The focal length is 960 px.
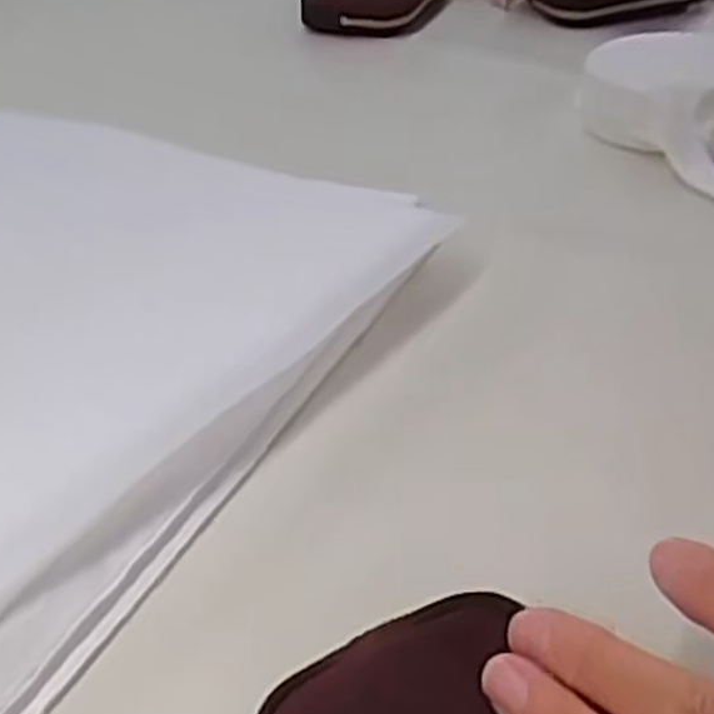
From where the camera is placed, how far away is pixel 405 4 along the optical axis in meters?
0.749

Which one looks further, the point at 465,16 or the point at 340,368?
the point at 465,16

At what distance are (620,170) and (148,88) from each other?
0.712 metres

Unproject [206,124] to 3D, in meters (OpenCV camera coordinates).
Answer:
(-0.168, -0.261, 1.080)

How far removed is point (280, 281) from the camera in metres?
0.550

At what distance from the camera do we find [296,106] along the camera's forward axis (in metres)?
0.995

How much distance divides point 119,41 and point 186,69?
0.073m

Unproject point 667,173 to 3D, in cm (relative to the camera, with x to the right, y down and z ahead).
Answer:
(15.9, -9.4, 48.9)

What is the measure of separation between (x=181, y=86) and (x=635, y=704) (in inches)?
36.89

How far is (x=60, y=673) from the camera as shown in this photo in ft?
0.849

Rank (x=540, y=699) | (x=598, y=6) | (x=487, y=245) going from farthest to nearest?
1. (x=598, y=6)
2. (x=487, y=245)
3. (x=540, y=699)

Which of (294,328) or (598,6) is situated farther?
(598,6)

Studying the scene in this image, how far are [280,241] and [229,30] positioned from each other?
468 mm

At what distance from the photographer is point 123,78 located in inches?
42.09

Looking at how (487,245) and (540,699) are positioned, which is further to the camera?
(487,245)

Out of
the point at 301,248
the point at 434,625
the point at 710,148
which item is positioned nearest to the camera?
the point at 434,625

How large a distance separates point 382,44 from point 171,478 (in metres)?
0.485

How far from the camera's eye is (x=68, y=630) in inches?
10.53

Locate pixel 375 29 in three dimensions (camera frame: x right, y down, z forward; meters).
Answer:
(0.014, -0.238, 0.694)

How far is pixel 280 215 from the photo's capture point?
1.657ft

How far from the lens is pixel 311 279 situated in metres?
0.537

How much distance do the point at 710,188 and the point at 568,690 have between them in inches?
12.63

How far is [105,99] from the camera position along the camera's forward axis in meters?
1.108
